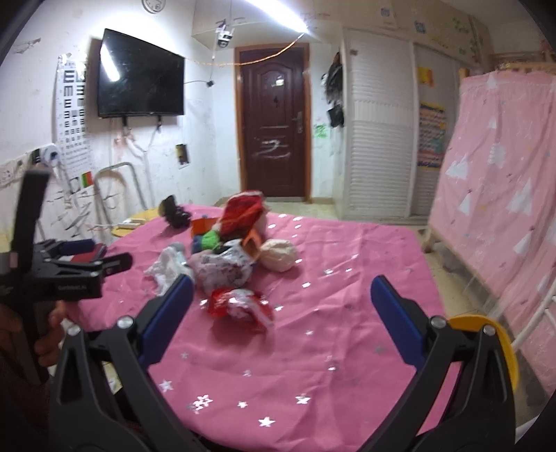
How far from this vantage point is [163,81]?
1.150 meters

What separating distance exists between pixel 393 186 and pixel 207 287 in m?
2.110

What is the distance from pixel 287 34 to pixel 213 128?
1443mm

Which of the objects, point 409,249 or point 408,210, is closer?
point 409,249

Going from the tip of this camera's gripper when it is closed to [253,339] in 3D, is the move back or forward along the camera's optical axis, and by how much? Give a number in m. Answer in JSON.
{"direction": "forward", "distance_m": 0.055}

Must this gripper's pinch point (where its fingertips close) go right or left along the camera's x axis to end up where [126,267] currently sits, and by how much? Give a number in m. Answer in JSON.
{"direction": "left", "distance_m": 0.157}

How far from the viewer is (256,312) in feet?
0.632

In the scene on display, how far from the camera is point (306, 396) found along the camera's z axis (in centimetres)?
12.6

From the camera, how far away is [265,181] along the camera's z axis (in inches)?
105.75

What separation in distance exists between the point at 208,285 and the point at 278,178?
250.2 cm

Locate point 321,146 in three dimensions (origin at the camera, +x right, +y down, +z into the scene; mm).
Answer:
(471, -859, 2416)

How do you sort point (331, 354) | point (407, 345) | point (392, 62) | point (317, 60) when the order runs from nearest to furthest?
1. point (407, 345)
2. point (331, 354)
3. point (392, 62)
4. point (317, 60)

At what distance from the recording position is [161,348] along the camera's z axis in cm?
6.6

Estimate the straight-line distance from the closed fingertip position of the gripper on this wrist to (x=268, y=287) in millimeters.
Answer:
139

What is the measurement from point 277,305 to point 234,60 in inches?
108.87

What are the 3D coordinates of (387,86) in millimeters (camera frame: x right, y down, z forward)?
(988, -1241, 1538)

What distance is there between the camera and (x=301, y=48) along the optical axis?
193.2cm

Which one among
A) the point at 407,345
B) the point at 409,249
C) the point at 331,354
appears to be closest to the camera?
the point at 407,345

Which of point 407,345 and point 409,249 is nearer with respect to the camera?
point 407,345

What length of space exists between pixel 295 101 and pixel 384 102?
107.4cm

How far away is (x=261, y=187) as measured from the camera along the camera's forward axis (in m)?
2.729

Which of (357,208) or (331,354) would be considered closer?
(331,354)

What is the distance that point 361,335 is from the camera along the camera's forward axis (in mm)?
181

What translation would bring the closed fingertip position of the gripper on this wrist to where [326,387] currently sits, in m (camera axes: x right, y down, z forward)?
(0.035, 0.102, 0.003)

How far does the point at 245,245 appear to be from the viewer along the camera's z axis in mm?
259

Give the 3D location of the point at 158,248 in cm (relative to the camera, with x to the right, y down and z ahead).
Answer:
(-22.4, 5.2, 34.1)

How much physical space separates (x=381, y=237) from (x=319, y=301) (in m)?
0.198
